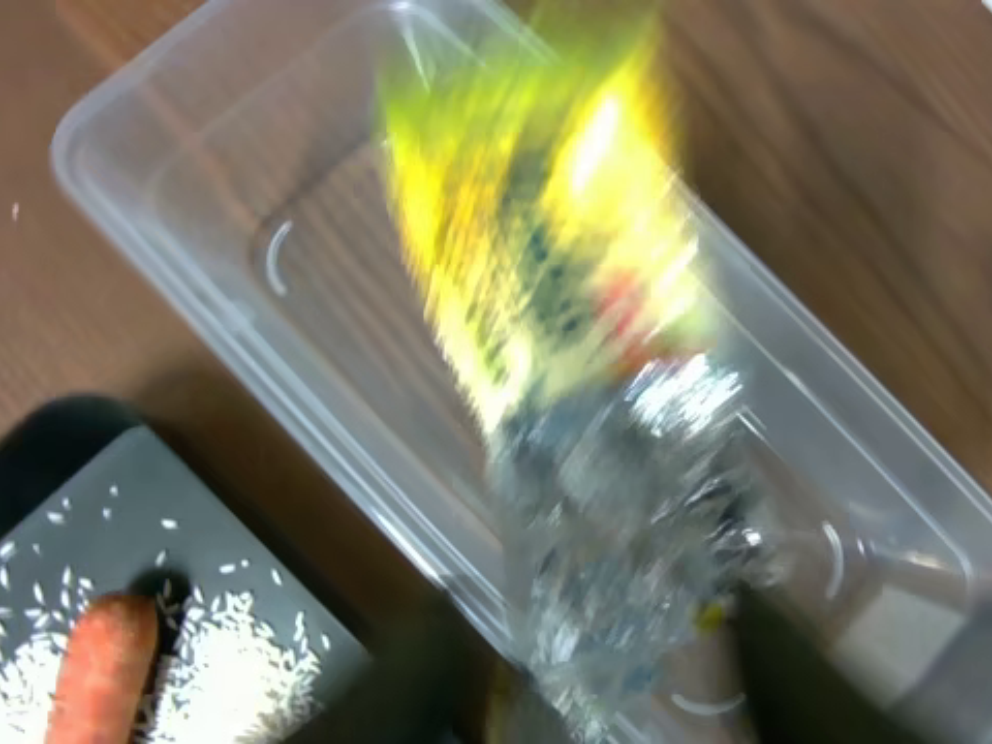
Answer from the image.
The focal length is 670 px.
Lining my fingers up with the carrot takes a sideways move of 6.7 in to the left.
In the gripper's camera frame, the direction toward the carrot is down.
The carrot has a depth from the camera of 9.3 in.
